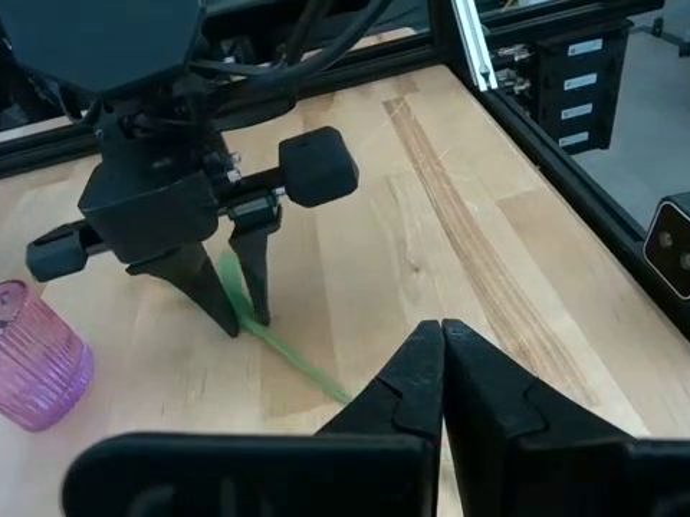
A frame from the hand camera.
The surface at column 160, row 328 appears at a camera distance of 13.5 inches.
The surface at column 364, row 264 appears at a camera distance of 13.4 inches.
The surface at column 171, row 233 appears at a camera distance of 9.1 inches.
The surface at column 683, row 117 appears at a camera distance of 72.7 inches.
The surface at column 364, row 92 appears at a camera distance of 22.7 inches.
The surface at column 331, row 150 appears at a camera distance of 10.6 inches.
